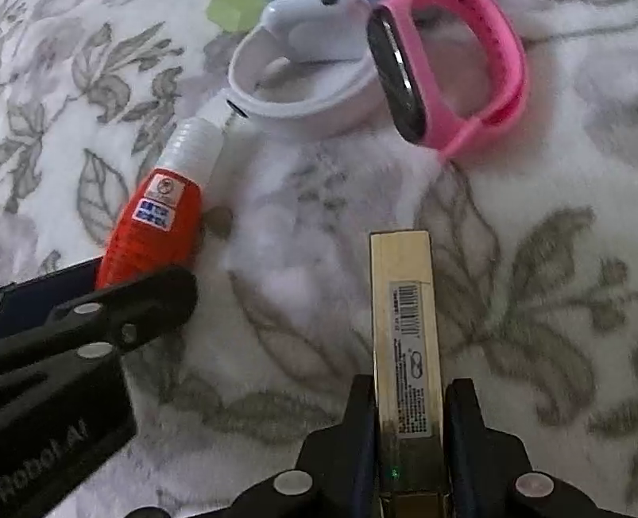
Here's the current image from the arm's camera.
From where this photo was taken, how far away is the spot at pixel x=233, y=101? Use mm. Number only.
164

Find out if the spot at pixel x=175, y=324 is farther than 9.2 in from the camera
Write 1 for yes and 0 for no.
0

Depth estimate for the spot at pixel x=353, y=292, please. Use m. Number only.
0.145

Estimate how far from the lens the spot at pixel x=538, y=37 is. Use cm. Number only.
15.7

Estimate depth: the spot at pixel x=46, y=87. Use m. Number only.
0.239

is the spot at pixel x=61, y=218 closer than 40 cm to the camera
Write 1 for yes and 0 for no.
1

